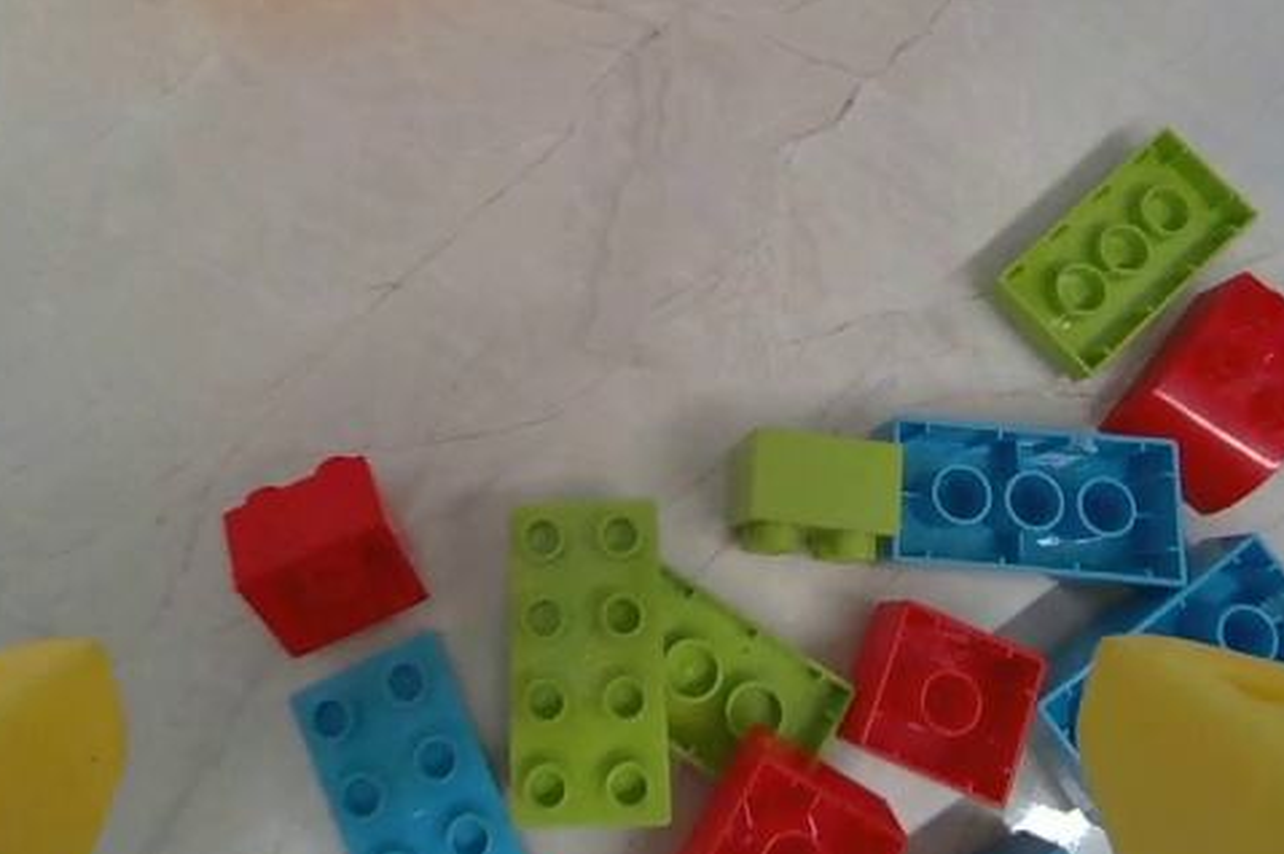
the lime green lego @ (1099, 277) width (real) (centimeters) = 3.2
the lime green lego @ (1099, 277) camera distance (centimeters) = 25.4
